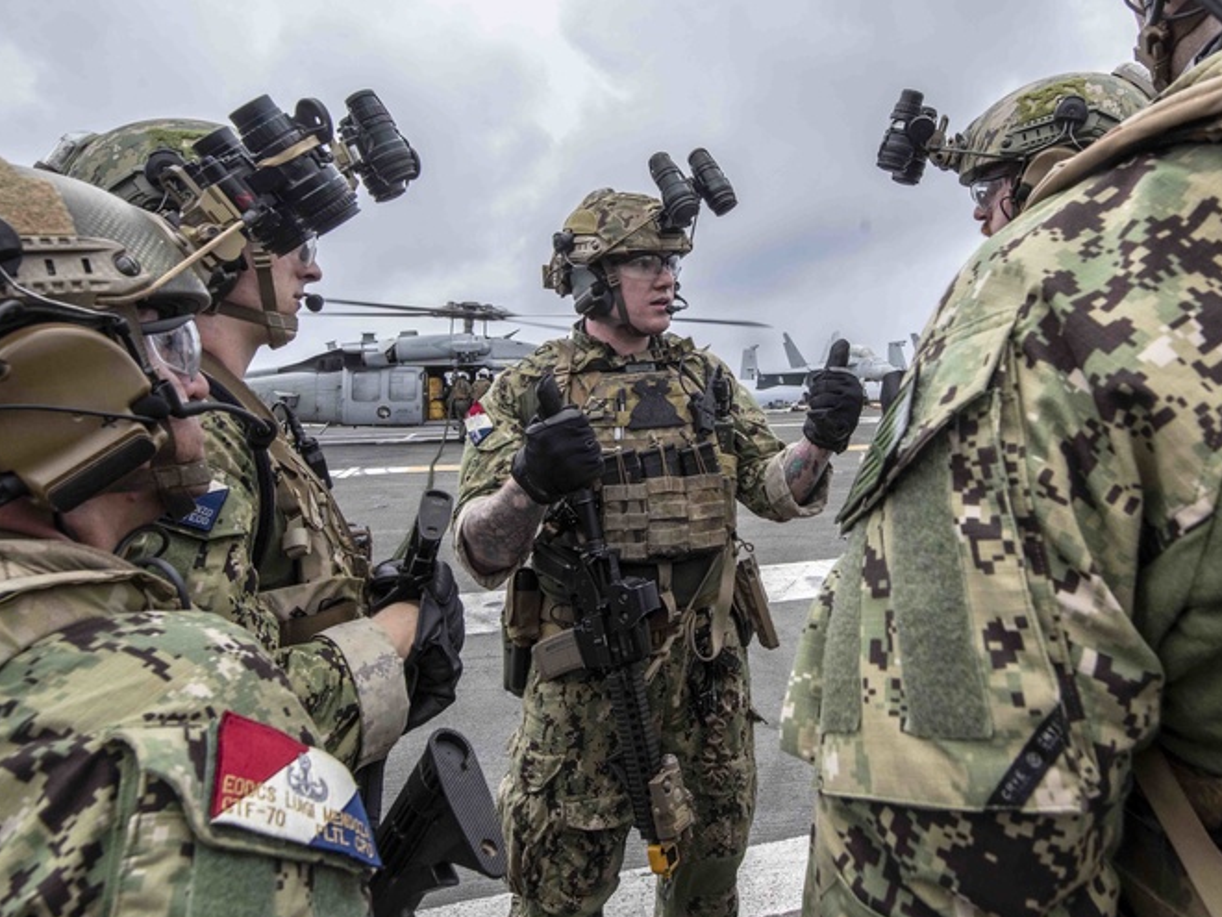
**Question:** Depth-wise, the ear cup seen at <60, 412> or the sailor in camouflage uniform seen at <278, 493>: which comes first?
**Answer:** ear cup

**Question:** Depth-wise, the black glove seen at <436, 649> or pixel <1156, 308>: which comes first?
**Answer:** pixel <1156, 308>

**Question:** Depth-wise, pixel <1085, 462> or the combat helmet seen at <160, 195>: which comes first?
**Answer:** pixel <1085, 462>

